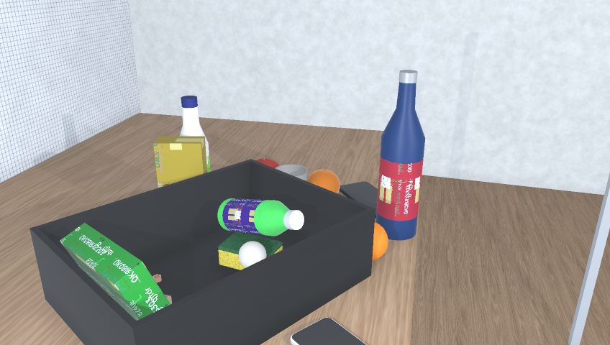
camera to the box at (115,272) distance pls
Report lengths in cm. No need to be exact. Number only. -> 61
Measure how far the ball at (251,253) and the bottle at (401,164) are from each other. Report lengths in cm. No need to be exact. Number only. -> 30
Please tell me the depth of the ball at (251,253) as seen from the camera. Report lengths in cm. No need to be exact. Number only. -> 77
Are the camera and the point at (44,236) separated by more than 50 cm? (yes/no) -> yes
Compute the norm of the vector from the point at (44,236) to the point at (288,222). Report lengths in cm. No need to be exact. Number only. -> 34
